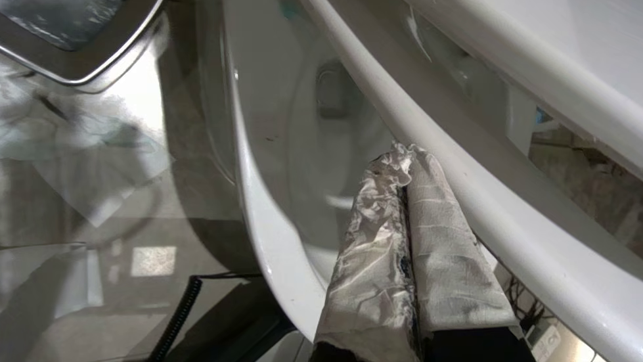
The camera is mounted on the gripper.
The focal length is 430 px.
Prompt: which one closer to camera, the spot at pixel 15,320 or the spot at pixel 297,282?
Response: The spot at pixel 297,282

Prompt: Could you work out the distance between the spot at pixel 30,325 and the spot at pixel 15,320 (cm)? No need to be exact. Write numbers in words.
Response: Two centimetres

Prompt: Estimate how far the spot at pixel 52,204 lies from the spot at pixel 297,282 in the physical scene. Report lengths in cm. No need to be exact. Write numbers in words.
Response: Forty-seven centimetres

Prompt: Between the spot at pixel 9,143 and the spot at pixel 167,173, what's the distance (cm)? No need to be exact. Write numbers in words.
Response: Twenty-one centimetres

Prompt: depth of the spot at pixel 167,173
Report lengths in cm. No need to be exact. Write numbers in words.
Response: Seventy-five centimetres

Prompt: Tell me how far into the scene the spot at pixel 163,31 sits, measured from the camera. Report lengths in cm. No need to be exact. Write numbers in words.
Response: Seventy-four centimetres

